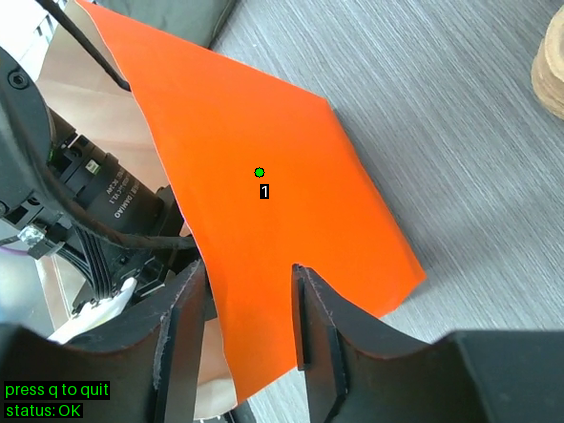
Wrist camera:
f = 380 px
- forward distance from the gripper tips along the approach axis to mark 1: 8.2cm
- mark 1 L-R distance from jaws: 0.2cm to the right
